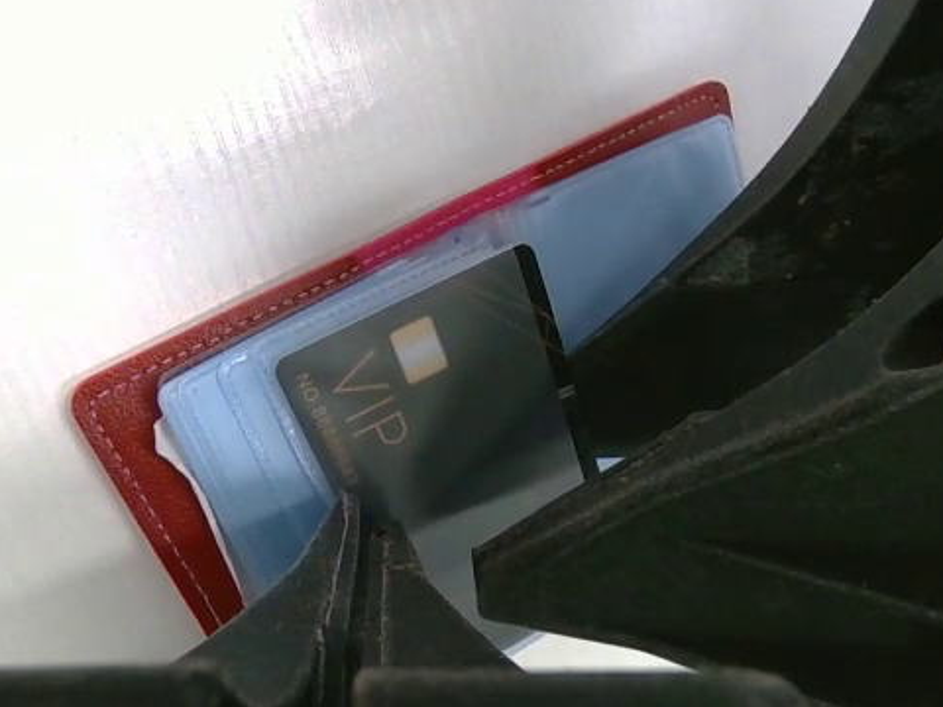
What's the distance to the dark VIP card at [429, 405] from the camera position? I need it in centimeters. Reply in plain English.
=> Measured from the camera, the dark VIP card at [429, 405] is 15.0 centimeters away.
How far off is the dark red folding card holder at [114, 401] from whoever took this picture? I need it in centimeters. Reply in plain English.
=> In this image, the depth of the dark red folding card holder at [114, 401] is roughly 13.4 centimeters.
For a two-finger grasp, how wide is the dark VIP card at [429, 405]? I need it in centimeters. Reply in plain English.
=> The estimated width of the dark VIP card at [429, 405] is 5.4 centimeters.
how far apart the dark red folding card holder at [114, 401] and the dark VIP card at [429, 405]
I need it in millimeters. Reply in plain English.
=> As the crow flies, the dark red folding card holder at [114, 401] to the dark VIP card at [429, 405] is 57 millimeters.
